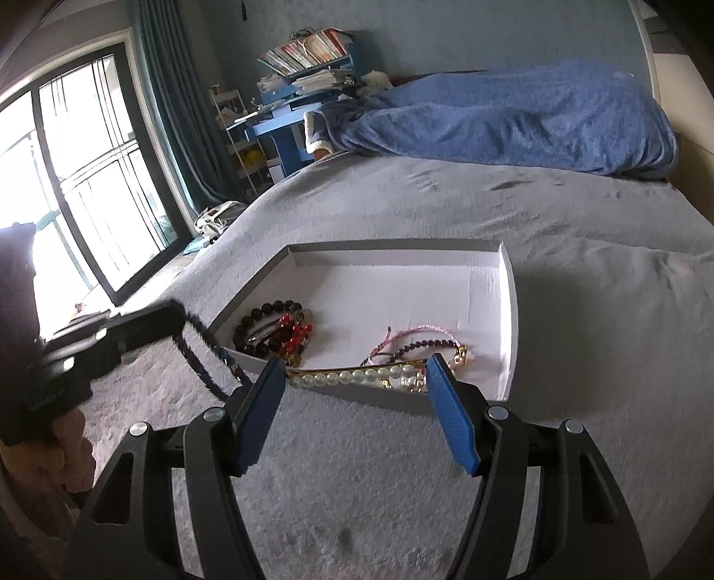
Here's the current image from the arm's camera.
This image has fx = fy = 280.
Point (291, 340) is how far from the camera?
26.3 cm

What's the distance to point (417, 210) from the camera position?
47.1 cm

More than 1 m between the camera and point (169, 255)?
yes

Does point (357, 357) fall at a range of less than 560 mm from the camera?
yes

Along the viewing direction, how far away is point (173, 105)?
127.2 cm

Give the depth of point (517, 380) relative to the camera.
18.1 cm

